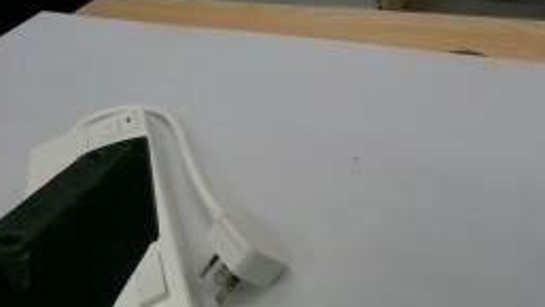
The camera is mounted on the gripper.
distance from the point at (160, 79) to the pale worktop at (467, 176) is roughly 290 millimetres
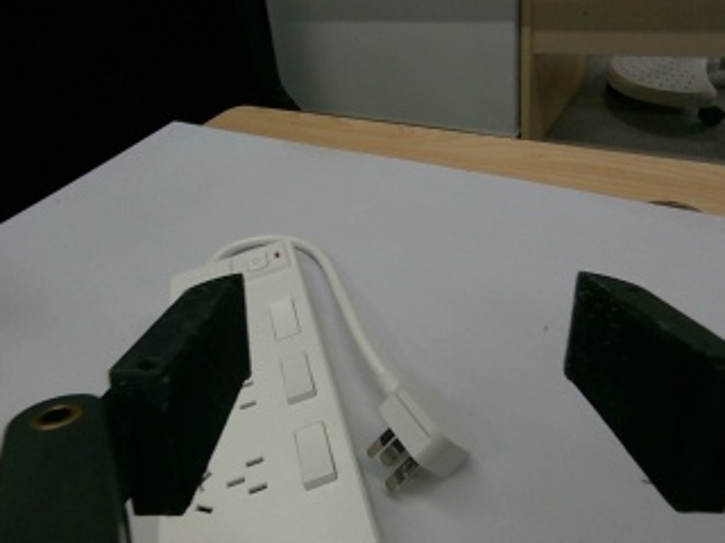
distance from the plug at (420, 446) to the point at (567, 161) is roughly 322 millimetres
